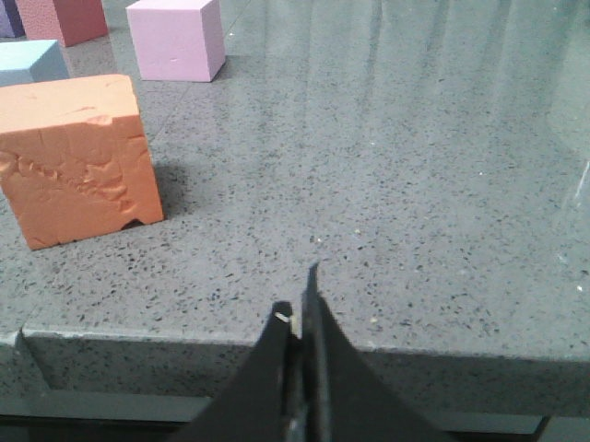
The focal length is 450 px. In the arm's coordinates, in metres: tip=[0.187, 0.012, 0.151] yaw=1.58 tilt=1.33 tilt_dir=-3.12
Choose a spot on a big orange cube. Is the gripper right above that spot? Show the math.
Big orange cube: at (78, 180)
Going straight down, the gripper lands at: (310, 436)
Offset right in the picture ≈ -0.100 m
Offset up in the picture ≈ 0.100 m
Picture right, in the arm's axes = (cos(yaw), sin(yaw)) = (cos(1.58), sin(1.58)) = (-0.009, 1.000)
Picture up, in the arm's axes = (-sin(yaw), cos(yaw)) = (-1.000, -0.009)
Move = offset right * picture right + offset up * picture up = -0.100 * (-0.009, 1.000) + 0.100 * (-1.000, -0.009) = (-0.099, -0.101) m
Target = tip + move = (0.187, 0.012) + (-0.099, -0.101) = (0.088, -0.089) m
Distance to move = sqrt((-0.099)^2 + (-0.101)^2) = 0.141 m
Lined up (within 0.02 m)? 0.141 >= 0.02, so no
